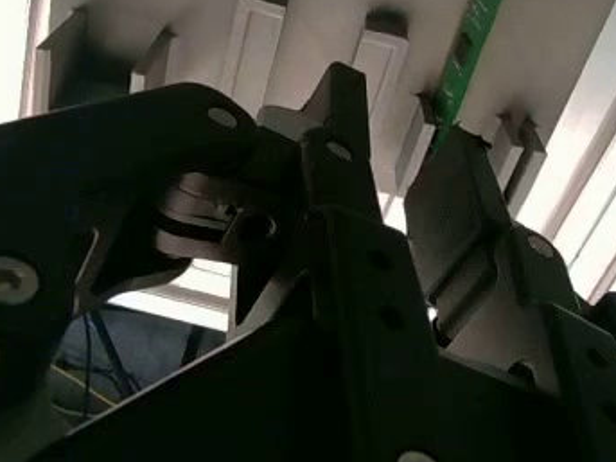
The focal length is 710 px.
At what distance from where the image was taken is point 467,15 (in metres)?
0.259

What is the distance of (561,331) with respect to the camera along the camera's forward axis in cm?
9.7

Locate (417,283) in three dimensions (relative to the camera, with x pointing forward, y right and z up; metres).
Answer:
(0.093, 0.014, -0.007)

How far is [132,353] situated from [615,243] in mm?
1323

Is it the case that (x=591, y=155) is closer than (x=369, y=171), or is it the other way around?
(x=369, y=171)

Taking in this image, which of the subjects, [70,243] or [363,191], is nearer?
[70,243]

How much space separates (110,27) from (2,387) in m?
0.229

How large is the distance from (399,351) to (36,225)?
0.042 metres

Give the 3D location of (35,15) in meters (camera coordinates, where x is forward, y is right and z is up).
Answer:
(0.282, -0.109, 0.086)

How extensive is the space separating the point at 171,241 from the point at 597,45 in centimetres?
22.5

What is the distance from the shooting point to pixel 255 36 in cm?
26.4

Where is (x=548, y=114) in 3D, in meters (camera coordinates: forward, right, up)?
(0.287, 0.100, 0.048)

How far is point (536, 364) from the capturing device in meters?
0.097

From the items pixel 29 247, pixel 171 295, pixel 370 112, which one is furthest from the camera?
pixel 171 295

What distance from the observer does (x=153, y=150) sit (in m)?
0.099

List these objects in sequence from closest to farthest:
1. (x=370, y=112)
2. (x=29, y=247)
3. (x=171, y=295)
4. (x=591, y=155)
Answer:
(x=29, y=247) < (x=370, y=112) < (x=591, y=155) < (x=171, y=295)

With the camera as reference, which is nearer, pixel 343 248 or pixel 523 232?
pixel 343 248

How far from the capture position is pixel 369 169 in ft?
0.393

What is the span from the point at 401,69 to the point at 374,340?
21.4 centimetres

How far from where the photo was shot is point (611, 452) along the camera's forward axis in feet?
0.262

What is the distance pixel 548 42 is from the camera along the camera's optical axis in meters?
0.268

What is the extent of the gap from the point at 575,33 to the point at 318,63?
101 mm

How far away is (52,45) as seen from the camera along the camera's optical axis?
24.7cm
